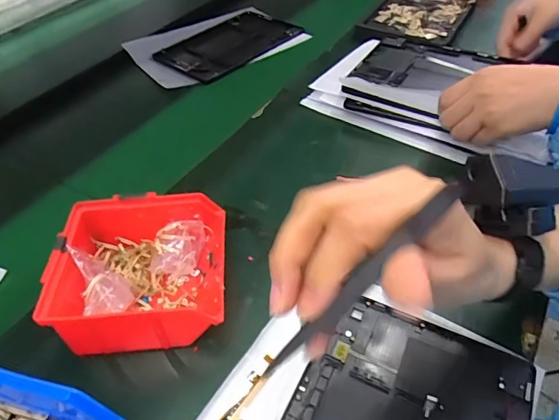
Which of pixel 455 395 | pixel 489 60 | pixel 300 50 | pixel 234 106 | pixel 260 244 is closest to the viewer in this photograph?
pixel 455 395

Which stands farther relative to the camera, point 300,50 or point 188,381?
point 300,50

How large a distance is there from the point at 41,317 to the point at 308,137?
0.35 metres

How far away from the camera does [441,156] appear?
0.51 metres

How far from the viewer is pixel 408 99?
0.52 m

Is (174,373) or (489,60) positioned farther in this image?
(489,60)

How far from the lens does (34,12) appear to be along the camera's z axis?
99.1 cm

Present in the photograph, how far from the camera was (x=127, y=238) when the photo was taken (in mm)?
411

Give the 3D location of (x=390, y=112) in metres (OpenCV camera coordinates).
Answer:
(0.141, -0.123, 0.536)

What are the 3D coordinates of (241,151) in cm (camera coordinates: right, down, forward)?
(-4.7, -7.1, 51.9)

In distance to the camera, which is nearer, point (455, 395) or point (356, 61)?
point (455, 395)

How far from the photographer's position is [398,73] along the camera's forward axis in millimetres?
579

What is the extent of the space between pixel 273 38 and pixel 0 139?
0.47 metres

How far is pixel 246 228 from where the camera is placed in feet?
1.44

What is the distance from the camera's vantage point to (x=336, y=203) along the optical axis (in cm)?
17.9

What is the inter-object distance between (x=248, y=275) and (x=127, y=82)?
0.46m

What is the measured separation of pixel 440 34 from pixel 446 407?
60.0cm

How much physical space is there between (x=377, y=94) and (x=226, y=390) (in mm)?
398

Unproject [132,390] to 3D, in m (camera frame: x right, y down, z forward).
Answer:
(-0.116, 0.143, 0.334)

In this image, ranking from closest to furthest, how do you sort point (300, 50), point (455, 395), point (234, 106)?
point (455, 395), point (234, 106), point (300, 50)

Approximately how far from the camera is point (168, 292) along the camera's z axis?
0.39 m

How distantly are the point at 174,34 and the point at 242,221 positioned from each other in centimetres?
49.1

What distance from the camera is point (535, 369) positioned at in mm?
326
